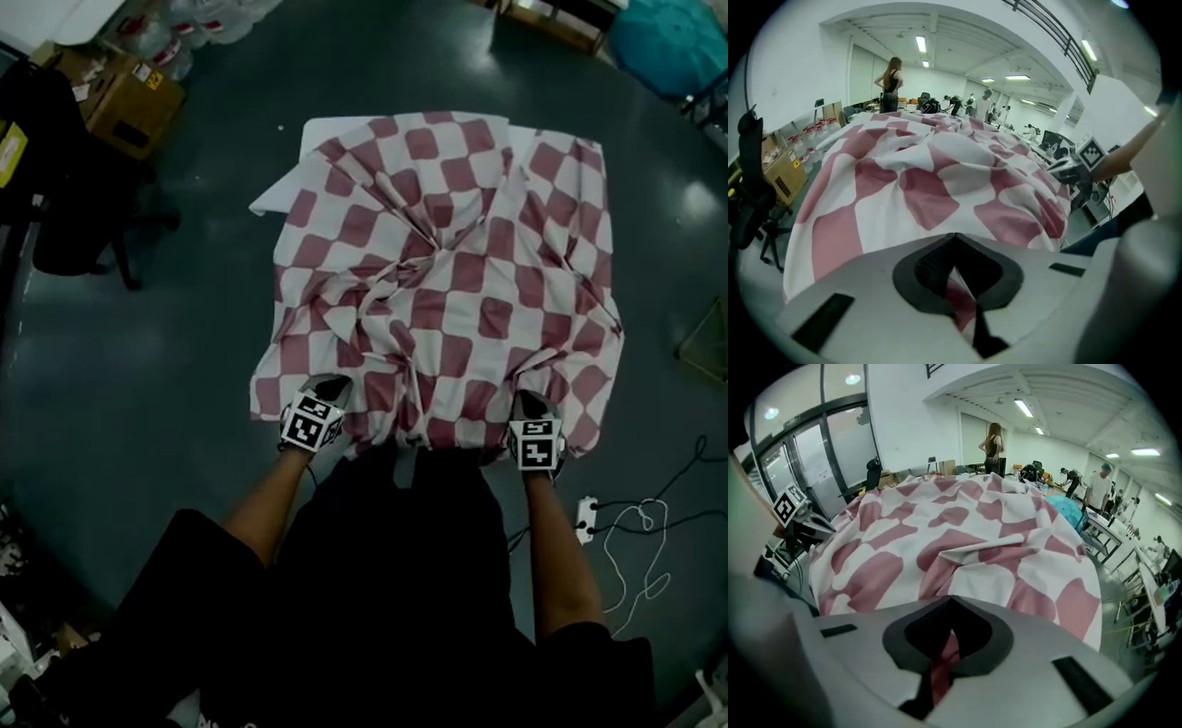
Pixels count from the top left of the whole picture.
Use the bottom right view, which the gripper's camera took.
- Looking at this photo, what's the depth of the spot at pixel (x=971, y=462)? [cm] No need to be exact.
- The camera is 348cm from the spot at pixel (x=971, y=462).
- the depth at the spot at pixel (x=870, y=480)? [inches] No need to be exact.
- Looks like 48in.
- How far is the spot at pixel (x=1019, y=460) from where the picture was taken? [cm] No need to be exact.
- The depth is 445cm.
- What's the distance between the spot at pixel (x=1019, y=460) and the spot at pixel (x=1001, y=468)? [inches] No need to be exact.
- I'd say 74in.
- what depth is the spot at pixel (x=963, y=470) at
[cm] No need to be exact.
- Roughly 296cm from the viewpoint.
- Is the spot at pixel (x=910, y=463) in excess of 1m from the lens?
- Yes
